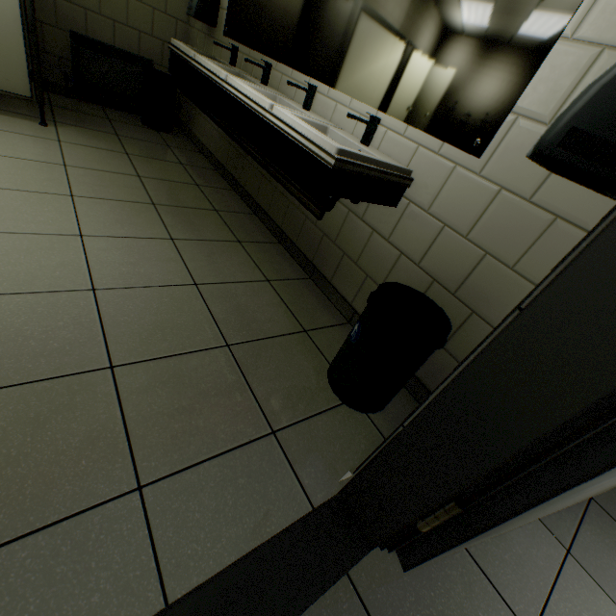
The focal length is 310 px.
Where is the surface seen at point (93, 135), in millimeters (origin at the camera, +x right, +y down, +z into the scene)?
(-2060, -1662, 2963)

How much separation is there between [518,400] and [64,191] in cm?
271

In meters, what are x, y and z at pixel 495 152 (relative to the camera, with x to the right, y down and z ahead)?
(0.82, -0.68, 1.34)

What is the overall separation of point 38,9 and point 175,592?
15.9 ft

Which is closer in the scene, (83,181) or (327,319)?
(327,319)

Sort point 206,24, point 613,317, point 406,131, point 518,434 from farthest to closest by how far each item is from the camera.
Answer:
point 206,24 → point 406,131 → point 518,434 → point 613,317

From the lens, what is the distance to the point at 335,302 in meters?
2.19

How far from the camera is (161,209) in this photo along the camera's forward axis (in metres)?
2.35

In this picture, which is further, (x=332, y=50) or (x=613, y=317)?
(x=332, y=50)

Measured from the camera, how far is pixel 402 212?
172cm

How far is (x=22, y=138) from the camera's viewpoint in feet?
7.91

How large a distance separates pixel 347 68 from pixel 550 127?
1701 mm

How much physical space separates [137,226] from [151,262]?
0.41 meters

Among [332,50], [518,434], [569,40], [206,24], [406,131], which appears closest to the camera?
[518,434]

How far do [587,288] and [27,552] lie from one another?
1406 millimetres

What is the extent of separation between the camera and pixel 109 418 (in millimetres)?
1097

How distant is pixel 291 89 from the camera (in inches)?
92.9

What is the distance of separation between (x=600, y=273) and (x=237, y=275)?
181 centimetres

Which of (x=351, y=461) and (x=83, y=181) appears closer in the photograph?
(x=351, y=461)

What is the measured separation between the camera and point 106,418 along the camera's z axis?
1094mm

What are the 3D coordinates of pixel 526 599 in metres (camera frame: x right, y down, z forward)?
(0.82, 1.08, 1.15)

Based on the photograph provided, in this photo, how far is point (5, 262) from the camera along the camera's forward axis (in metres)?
1.45

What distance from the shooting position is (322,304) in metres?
2.16
